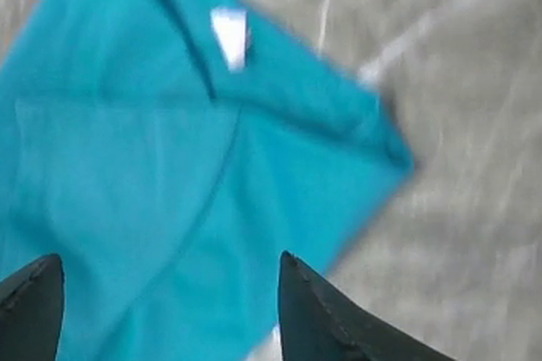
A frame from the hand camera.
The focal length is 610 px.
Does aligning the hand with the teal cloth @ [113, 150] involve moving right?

Nope.

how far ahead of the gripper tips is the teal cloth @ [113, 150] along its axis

15.0cm.

